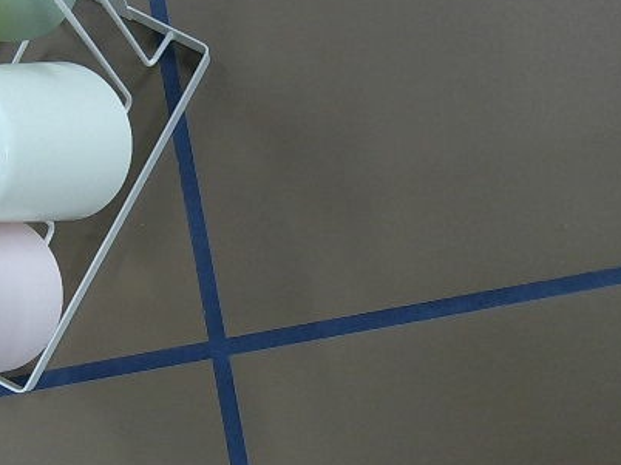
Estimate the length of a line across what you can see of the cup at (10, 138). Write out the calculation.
Physical size: about 6.2 cm
Opposite edges: (10, 65), (10, 220)
Apparent size = 220 - 65 = 155 px
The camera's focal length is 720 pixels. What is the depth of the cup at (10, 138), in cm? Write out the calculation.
Depth = focal length * physical size / apparent size = 720 * 6.2 / 155 = 28.8 cm
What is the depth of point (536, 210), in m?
0.412
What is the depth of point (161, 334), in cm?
41.3
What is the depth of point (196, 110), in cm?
42.9
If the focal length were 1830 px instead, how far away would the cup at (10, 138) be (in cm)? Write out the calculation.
Depth = focal length * physical size / apparent size = 1830 * 6.2 / 155 = 73.2 cm
